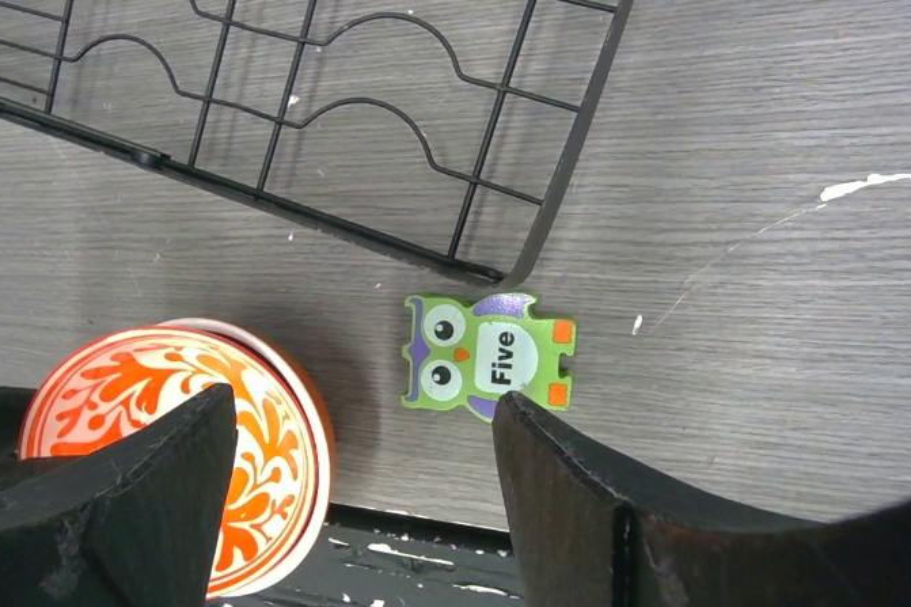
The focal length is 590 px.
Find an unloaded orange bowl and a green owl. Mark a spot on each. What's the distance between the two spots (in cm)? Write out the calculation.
Unloaded orange bowl: pixel (140, 370), depth ≈ 23.7 cm
Green owl: pixel (485, 352), depth ≈ 23.9 cm
Difference across the image ≈ 14.0 cm
Depth difference = 23.9 - 23.7 = 0.2 cm
Total distance = sqrt(difference across the image^2 + depth difference^2) = sqrt(14.0^2 + 0.2^2) = 14.0 cm
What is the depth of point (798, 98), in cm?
21.3
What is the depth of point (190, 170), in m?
0.295
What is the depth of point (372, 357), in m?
0.275
